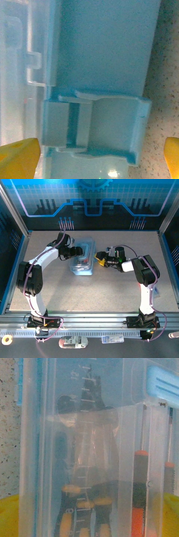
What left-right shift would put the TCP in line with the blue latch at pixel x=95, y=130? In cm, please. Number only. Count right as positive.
-0.4
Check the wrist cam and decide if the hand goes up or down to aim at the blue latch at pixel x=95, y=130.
up
